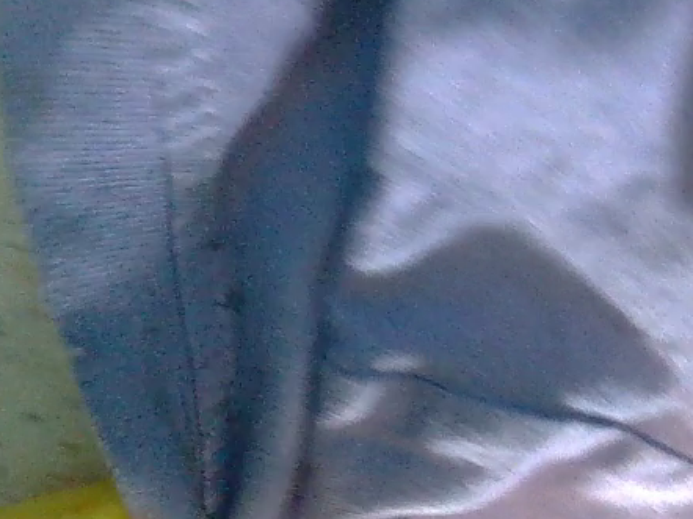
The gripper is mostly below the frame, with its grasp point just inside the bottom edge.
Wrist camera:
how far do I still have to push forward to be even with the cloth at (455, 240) around 23 millimetres
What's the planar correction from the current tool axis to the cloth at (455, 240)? 2 millimetres to the right and 35 millimetres up
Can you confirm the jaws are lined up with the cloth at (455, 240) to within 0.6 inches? no
